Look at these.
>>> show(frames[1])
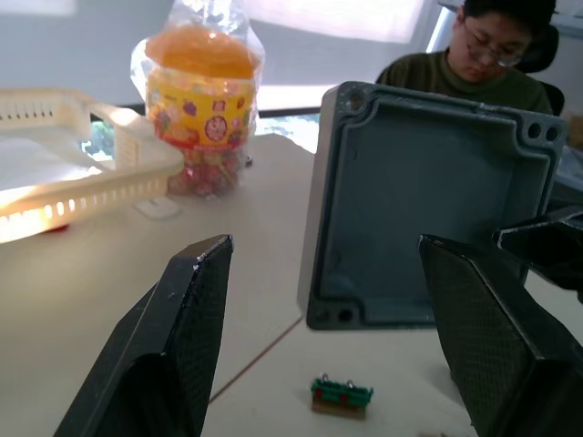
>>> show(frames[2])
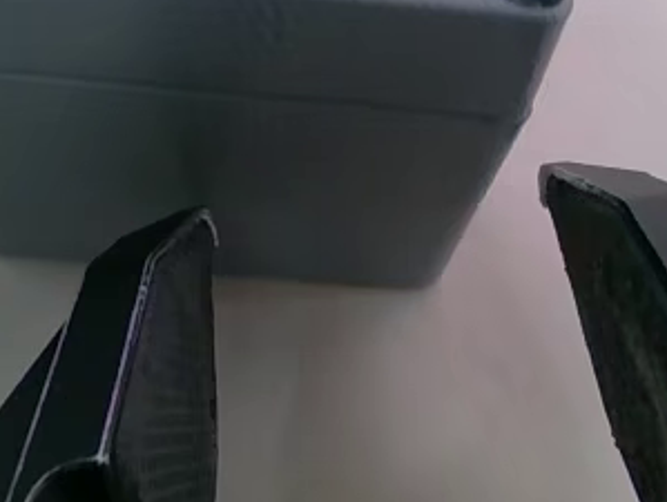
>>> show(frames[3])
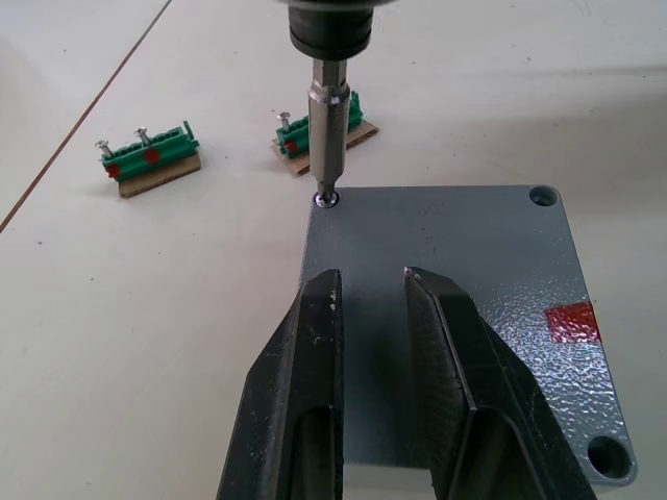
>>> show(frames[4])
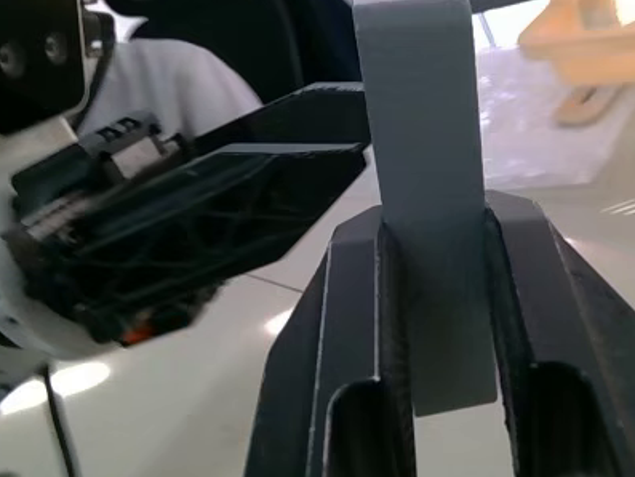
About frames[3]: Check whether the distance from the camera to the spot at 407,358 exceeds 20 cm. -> No
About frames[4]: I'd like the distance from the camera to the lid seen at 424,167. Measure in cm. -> 8.7
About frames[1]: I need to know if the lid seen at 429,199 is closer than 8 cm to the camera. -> No
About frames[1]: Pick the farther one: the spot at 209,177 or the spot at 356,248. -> spot at 209,177
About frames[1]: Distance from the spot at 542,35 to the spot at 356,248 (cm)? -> 104.3
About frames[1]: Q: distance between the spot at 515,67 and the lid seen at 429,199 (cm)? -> 101.8
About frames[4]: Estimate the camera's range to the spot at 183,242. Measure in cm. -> 15.3
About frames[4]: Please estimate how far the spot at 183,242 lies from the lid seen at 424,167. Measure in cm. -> 8.1
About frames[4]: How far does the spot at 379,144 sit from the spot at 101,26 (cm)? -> 14.6
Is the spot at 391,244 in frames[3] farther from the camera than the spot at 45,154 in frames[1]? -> No
